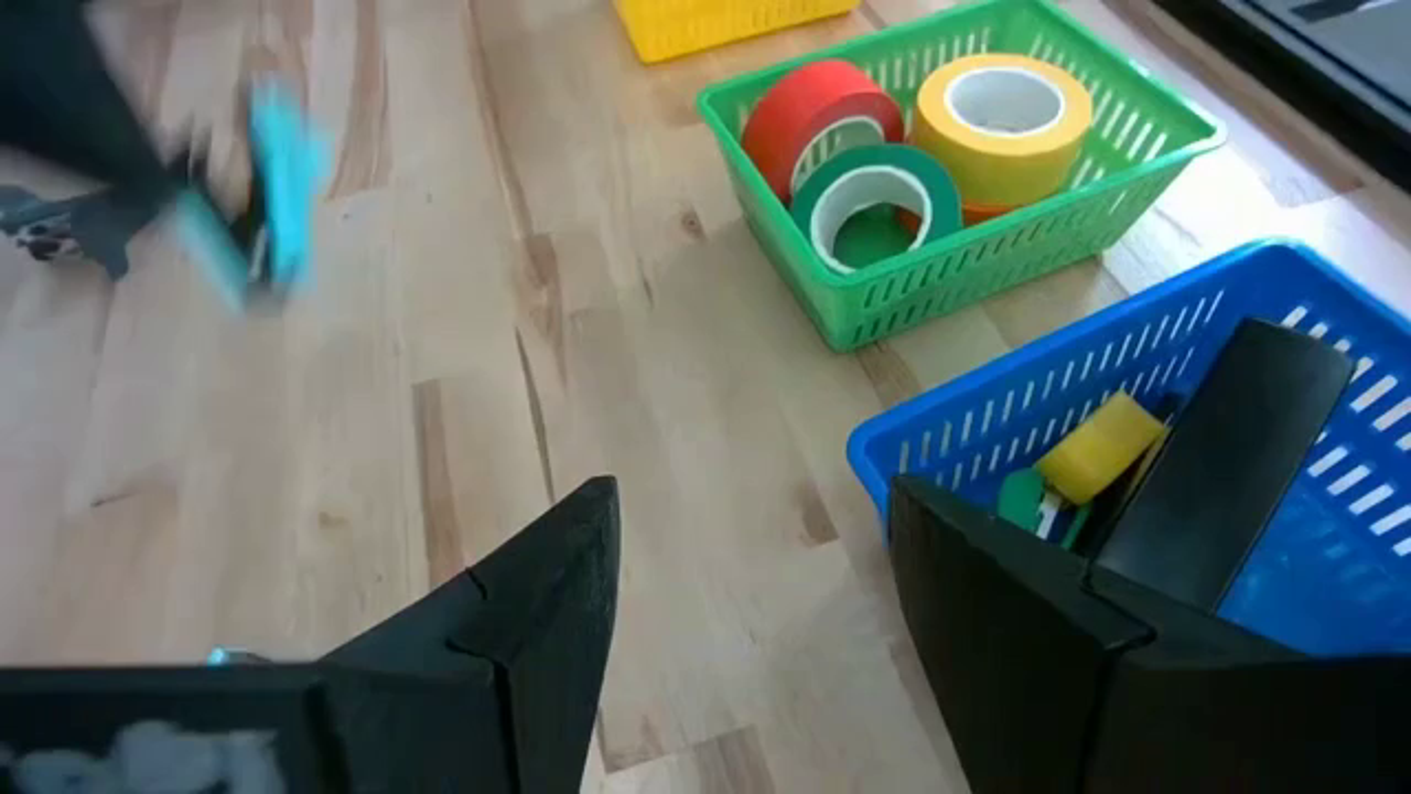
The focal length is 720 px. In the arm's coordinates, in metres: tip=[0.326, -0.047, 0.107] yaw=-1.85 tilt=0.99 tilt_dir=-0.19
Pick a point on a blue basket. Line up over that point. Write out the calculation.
Blue basket: pixel (1319, 594)
Where the gripper would land: (793, 698)
Gap right in the picture ≈ 0.152 m
Gap up in the picture ≈ 0.023 m
Picture right, in the arm's axes = (cos(yaw), sin(yaw)) = (cos(-1.85), sin(-1.85)) = (-0.276, -0.961)
Picture up, in the arm's axes = (-sin(yaw), cos(yaw)) = (0.961, -0.276)
Move = gap right · picture right + gap up · picture up = 0.152 · (-0.276, -0.961) + 0.023 · (0.961, -0.276) = (-0.020, -0.152) m
New position = tip + move = (0.326, -0.047) + (-0.020, -0.152) = (0.306, -0.199) m
Distance to move = √((-0.020)² + (-0.152)²) = 0.153 m
Lined up to begin with (within 0.02 m)? 0.153 ≥ 0.02, so no
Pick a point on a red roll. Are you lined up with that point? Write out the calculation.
Red roll: pixel (825, 98)
Where the gripper would land: (793, 698)
Gap right in the picture ≈ 0.028 m
Gap up in the picture ≈ 0.186 m
Picture right, in the arm's axes = (cos(yaw), sin(yaw)) = (cos(-1.85), sin(-1.85)) = (-0.276, -0.961)
Picture up, in the arm's axes = (-sin(yaw), cos(yaw)) = (0.961, -0.276)
Move = gap right · picture right + gap up · picture up = 0.028 · (-0.276, -0.961) + 0.186 · (0.961, -0.276) = (0.171, -0.078) m
New position = tip + move = (0.326, -0.047) + (0.171, -0.078) = (0.497, -0.125) m
Distance to move = √(0.171² + (-0.078)²) = 0.188 m
Lined up (within 0.02 m)? 0.188 ≥ 0.02, so no
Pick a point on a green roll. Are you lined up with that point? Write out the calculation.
Green roll: pixel (885, 175)
Where the gripper would land: (793, 698)
Gap right in the picture ≈ 0.047 m
Gap up in the picture ≈ 0.165 m
Picture right, in the arm's axes = (cos(yaw), sin(yaw)) = (cos(-1.85), sin(-1.85)) = (-0.276, -0.961)
Picture up, in the arm's axes = (-sin(yaw), cos(yaw)) = (0.961, -0.276)
Move = gap right · picture right + gap up · picture up = 0.047 · (-0.276, -0.961) + 0.165 · (0.961, -0.276) = (0.146, -0.091) m
New position = tip + move = (0.326, -0.047) + (0.146, -0.091) = (0.472, -0.138) m
Distance to move = √(0.146² + (-0.091)²) = 0.172 m
Lined up (within 0.02 m)? 0.172 ≥ 0.02, so no
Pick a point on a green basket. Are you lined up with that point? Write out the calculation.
Green basket: pixel (1154, 131)
Where the gripper would land: (793, 698)
Gap right in the picture ≈ 0.144 m
Gap up in the picture ≈ 0.177 m
Picture right, in the arm's axes = (cos(yaw), sin(yaw)) = (cos(-1.85), sin(-1.85)) = (-0.276, -0.961)
Picture up, in the arm's axes = (-sin(yaw), cos(yaw)) = (0.961, -0.276)
Move = gap right · picture right + gap up · picture up = 0.144 · (-0.276, -0.961) + 0.177 · (0.961, -0.276) = (0.130, -0.187) m
New position = tip + move = (0.326, -0.047) + (0.130, -0.187) = (0.456, -0.234) m
Distance to move = √(0.130² + (-0.187)²) = 0.228 m
Lined up (within 0.02 m)? 0.228 ≥ 0.02, so no
